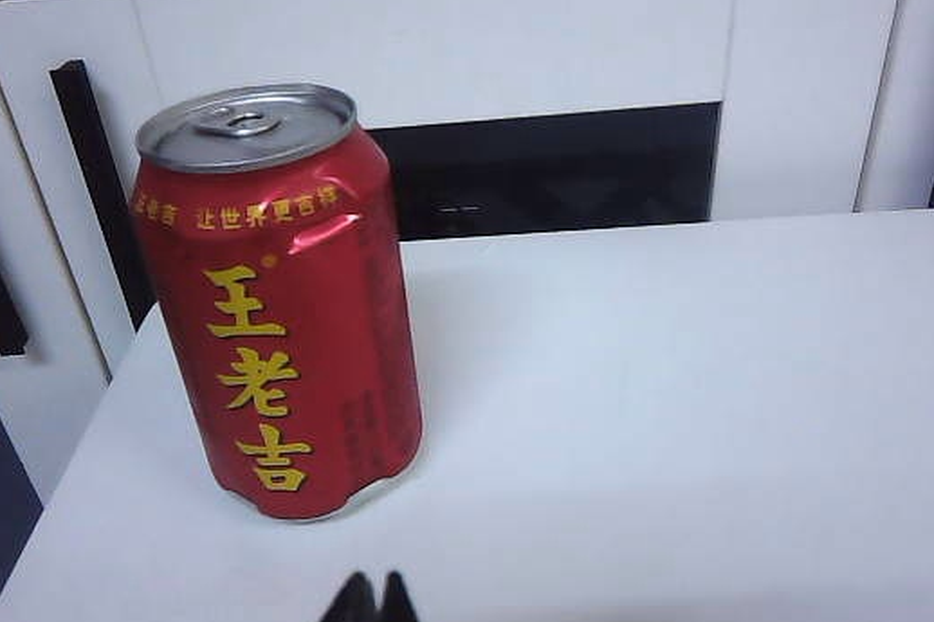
Report the distance the red metal can lies ahead of the fingertips along the gripper's heading. Use centimeters. Tell me briefly.
Something like 10.0 centimetres.
Is the gripper pointing at the red metal can tightly enough, meaning within 2 centimetres? Write 1 for yes and 0 for no.
0
